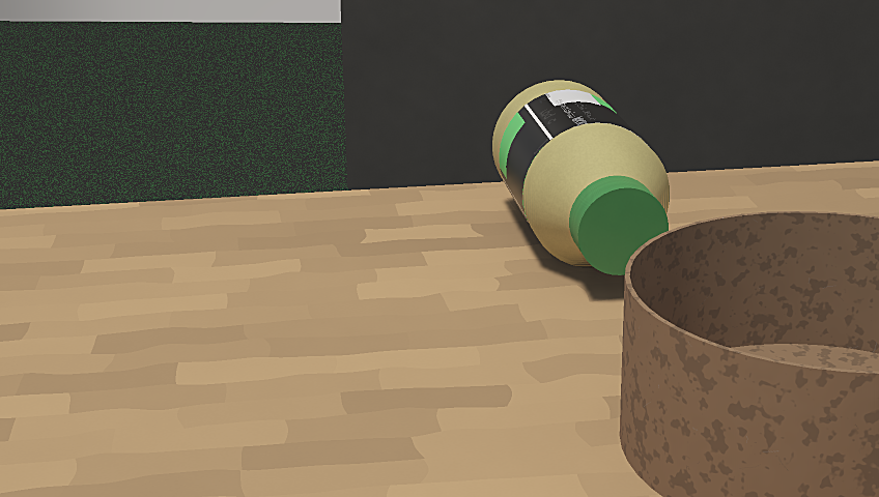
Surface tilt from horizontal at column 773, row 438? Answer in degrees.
90
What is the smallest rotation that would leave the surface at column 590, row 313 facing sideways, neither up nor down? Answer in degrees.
90
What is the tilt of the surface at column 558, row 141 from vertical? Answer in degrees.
57
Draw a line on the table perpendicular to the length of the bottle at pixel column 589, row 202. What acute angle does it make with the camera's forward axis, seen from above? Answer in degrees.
82
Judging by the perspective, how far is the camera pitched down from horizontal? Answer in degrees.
21
